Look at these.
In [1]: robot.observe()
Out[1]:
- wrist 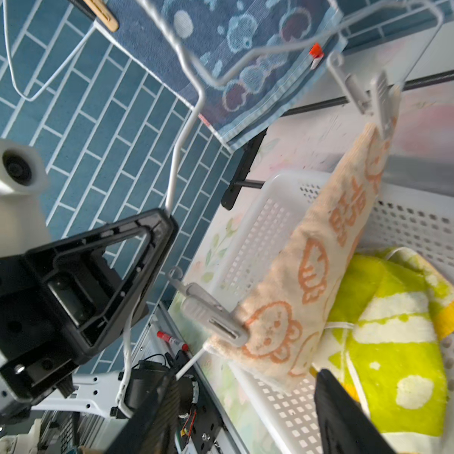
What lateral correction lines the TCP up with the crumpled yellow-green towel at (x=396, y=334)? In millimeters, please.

158 millimetres to the right, roughly.

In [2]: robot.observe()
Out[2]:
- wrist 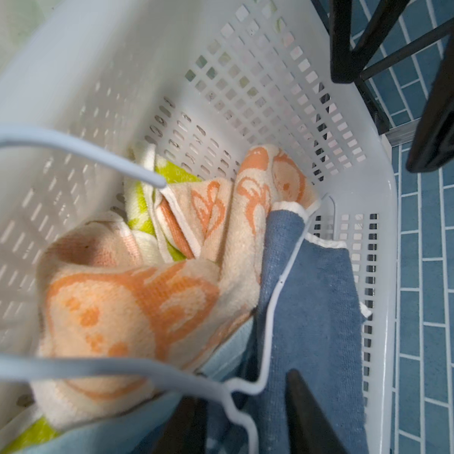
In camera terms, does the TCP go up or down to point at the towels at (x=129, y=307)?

Camera frame says up.

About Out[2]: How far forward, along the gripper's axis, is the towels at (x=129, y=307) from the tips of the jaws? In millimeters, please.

That'd be 8 millimetres.

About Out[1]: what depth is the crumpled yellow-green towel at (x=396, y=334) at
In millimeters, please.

The crumpled yellow-green towel at (x=396, y=334) sits about 259 millimetres away.

